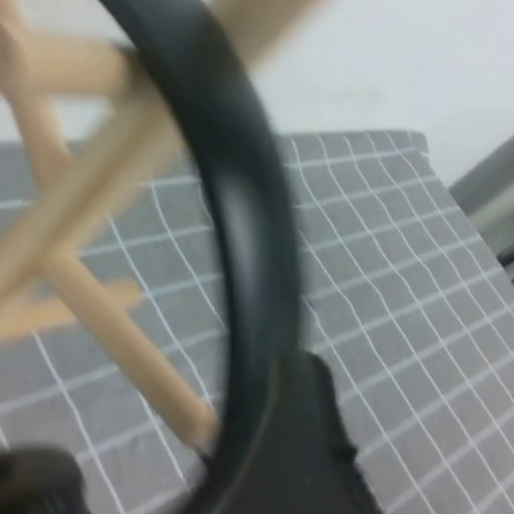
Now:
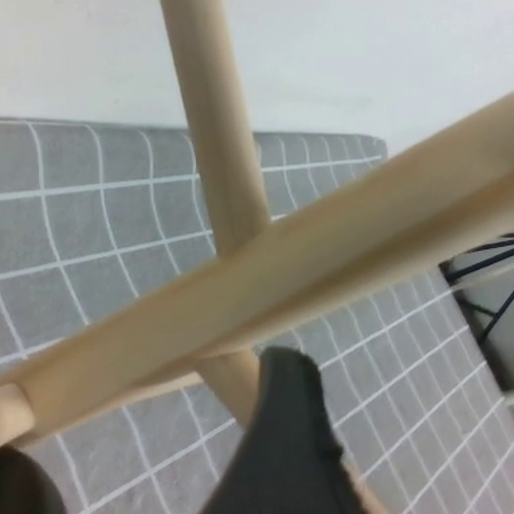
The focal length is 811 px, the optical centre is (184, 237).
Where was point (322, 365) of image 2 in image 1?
[341, 336]
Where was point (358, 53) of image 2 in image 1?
[333, 49]
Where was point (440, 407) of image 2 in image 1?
[488, 375]
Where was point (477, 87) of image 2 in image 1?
[493, 69]
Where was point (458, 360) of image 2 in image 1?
[510, 333]
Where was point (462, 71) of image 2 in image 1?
[464, 55]
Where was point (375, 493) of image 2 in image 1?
[400, 447]
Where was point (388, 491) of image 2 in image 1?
[416, 446]
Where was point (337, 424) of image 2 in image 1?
[357, 386]
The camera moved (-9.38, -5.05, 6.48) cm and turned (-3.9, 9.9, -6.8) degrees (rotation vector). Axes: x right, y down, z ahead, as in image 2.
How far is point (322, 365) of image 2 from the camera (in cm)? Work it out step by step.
Same point in image 1: (341, 336)
Lens distortion: small
With the camera's turn undone = (341, 336) rotated by (3.9, -9.9, 6.8) degrees = (189, 288)
Parallax in x = 189 - 322 = -133 px
Pixels from centre = 189 - 184 = 5 px
Depth = (focal length * move right - pixels from centre * move ahead) / parallax = (811 * (-9.38) - 5 * 6.48) / (-133) = (-7607.18 - 32.4) / (-133) = -7639.58 / (-133) = 57.4 cm
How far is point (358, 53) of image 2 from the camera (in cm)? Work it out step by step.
Same point in image 1: (333, 49)
Lens distortion: small
With the camera's turn undone = (333, 49) rotated by (3.9, -9.9, 6.8) degrees = (217, 5)
Parallax in x = 217 - 358 = -141 px
Pixels from centre = 217 - 184 = 33 px
Depth = (focal length * move right - pixels from centre * move ahead) / parallax = (811 * (-9.38) - 33 * 6.48) / (-141) = (-7607.18 - 213.84) / (-141) = -7821.02 / (-141) = 55.5 cm
